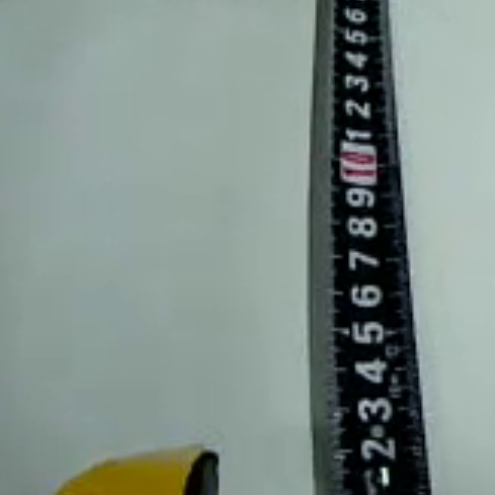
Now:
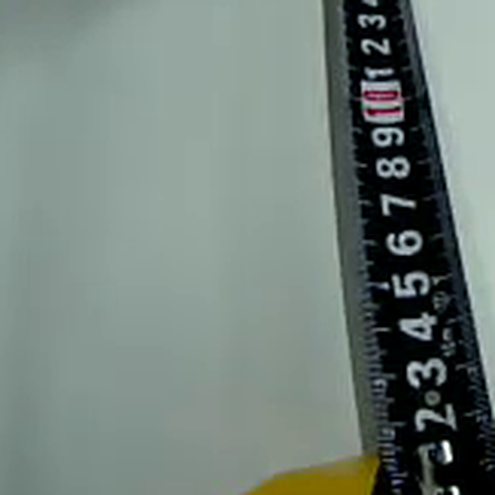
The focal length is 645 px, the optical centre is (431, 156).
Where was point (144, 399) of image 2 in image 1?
[118, 284]
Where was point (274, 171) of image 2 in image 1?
[253, 114]
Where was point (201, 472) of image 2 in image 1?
[159, 349]
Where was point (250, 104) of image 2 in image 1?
[240, 57]
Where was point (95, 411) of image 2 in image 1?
[74, 291]
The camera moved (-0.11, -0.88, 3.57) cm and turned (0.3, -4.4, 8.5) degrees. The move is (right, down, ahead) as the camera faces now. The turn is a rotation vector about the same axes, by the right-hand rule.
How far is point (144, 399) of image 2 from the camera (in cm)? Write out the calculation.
Match in image 1: (118, 284)
Lens distortion: too large to triangulate
Depth ≈ 13.4 cm
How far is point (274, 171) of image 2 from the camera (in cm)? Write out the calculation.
Match in image 1: (253, 114)
Lens distortion: too large to triangulate
Depth ≈ 16.6 cm
